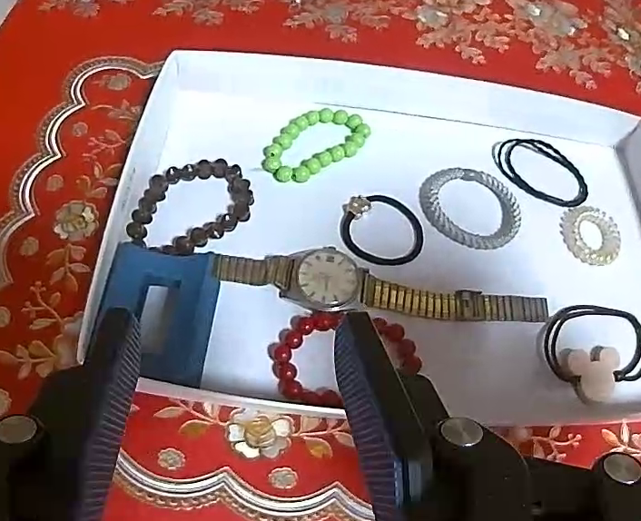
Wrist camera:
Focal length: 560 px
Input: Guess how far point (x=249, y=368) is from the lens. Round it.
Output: around 0.27 metres
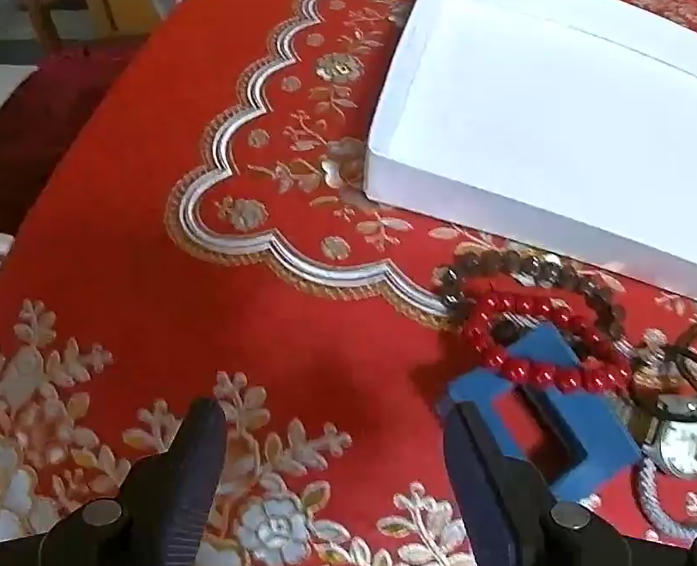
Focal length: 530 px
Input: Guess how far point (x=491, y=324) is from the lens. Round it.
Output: around 0.20 metres
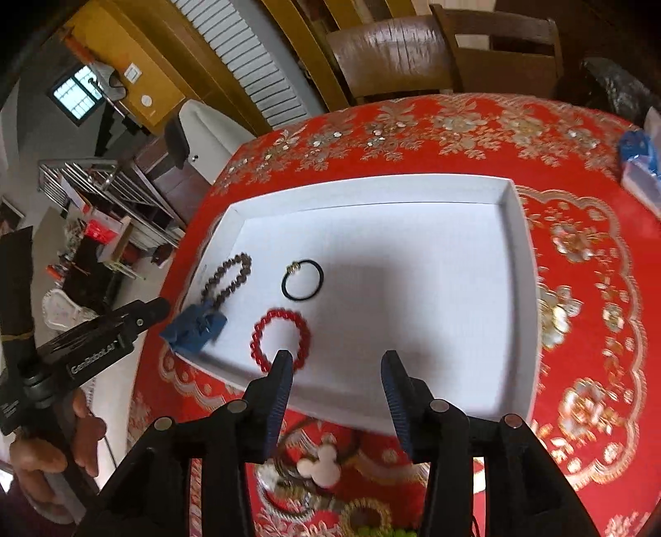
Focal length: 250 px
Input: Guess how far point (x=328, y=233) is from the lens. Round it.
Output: around 0.26 metres
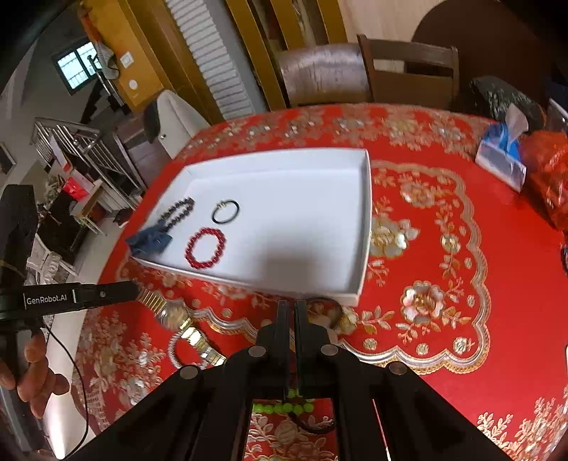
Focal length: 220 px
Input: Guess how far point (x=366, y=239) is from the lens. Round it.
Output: around 0.21 metres
